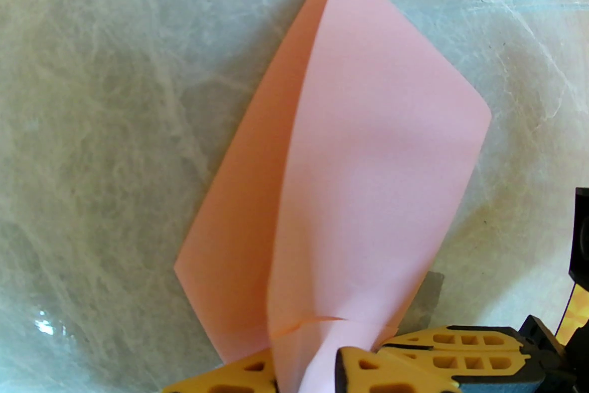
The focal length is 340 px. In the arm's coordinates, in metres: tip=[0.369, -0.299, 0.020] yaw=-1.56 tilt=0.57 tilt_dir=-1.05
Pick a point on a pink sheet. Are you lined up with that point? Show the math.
Pink sheet: at (373, 144)
Spot straight below the gripper: (271, 330)
Gap right in the image ≈ 0.035 m
Gap up in the image ≈ 0.057 m
Image right, in the arm's axes = (cos(yaw), sin(yaw)) = (cos(-1.56), sin(-1.56)) = (0.011, -1.000)
Image up, in the arm's axes = (-sin(yaw), cos(yaw)) = (1.000, 0.011)
Move = gap right × image right + gap up × image up = 0.035 × (0.011, -1.000) + 0.057 × (1.000, 0.011) = (0.057, -0.034) m
New position = tip + move = (0.369, -0.299) + (0.057, -0.034) = (0.426, -0.333) m
Length of the move = √(0.057² + (-0.034)²) = 0.066 m
Lined up (within 0.02 m)? 0.066 ≥ 0.02, so no
